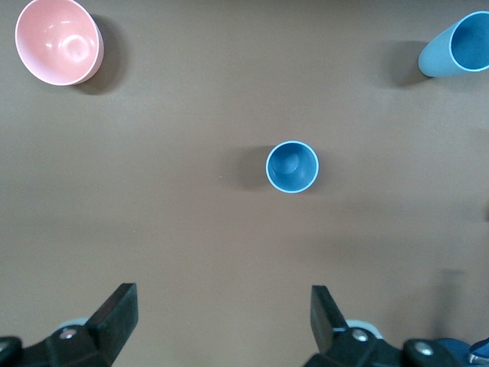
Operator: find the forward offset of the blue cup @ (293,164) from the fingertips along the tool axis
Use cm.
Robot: 38.5 centimetres.
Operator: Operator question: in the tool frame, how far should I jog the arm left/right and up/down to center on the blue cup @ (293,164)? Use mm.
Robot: 99 millimetres to the right, then 53 millimetres up.
